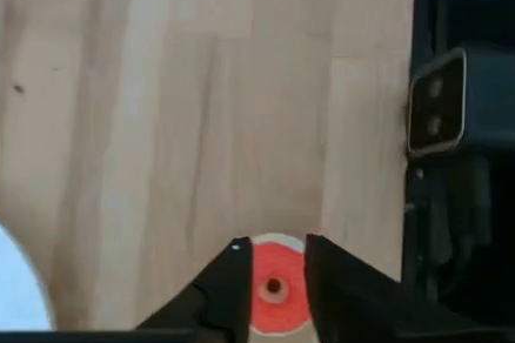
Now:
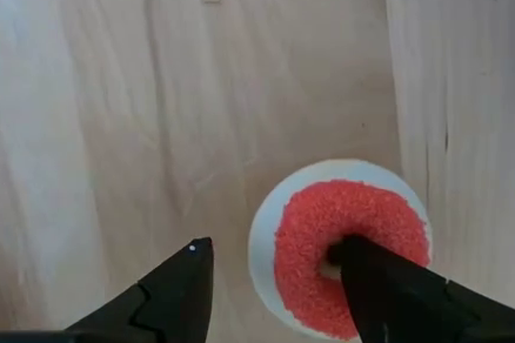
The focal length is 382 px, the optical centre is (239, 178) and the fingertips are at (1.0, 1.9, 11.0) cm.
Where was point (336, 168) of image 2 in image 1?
[281, 236]
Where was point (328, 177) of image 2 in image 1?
[276, 240]
